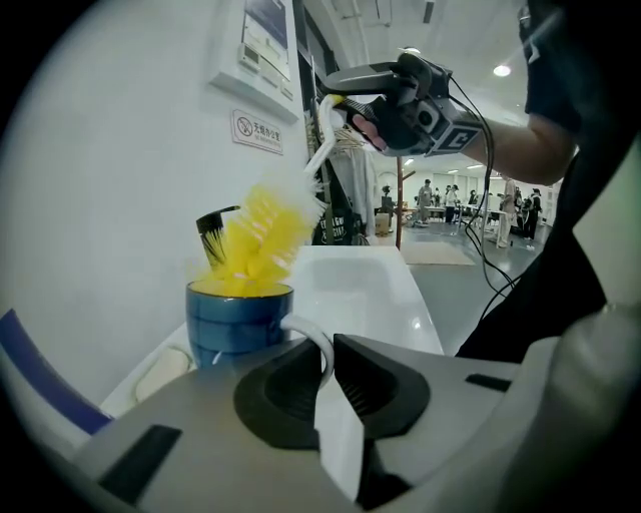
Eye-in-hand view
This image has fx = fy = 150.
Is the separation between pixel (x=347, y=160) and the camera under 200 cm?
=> Yes
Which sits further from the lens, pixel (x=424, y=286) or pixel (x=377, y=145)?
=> Pixel (x=424, y=286)
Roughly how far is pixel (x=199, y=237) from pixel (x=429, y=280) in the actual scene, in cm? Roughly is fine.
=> Around 195 cm
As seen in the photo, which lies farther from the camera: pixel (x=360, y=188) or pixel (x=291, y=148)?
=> Pixel (x=360, y=188)
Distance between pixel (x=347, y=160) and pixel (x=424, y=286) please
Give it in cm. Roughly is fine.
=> Around 147 cm
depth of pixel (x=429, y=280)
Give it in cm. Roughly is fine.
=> Around 151 cm
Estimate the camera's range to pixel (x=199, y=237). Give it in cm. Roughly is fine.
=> Around 27 cm
